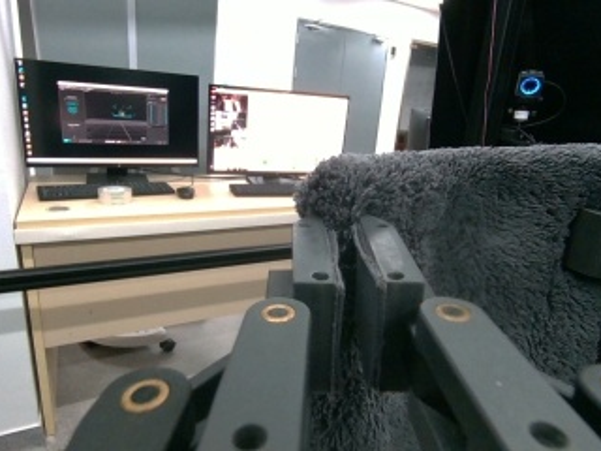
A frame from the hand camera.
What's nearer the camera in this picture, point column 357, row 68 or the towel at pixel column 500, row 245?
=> towel at pixel column 500, row 245
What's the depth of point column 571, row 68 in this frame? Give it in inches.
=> 48.3
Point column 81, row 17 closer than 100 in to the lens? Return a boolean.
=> true
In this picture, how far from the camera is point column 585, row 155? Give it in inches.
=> 5.9
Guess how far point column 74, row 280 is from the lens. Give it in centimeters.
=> 89.8
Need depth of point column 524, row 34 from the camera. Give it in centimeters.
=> 131.1
